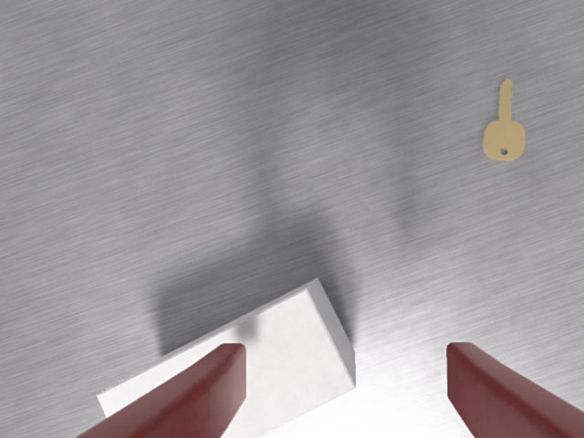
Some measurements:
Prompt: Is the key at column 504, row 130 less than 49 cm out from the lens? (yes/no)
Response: Yes.

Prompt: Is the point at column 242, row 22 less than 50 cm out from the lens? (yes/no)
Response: Yes.

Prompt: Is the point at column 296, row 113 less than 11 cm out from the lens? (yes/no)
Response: No.

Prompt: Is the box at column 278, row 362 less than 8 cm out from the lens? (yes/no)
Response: No.

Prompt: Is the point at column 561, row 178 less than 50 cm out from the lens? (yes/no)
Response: Yes.

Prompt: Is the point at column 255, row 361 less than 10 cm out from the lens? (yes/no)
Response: No.

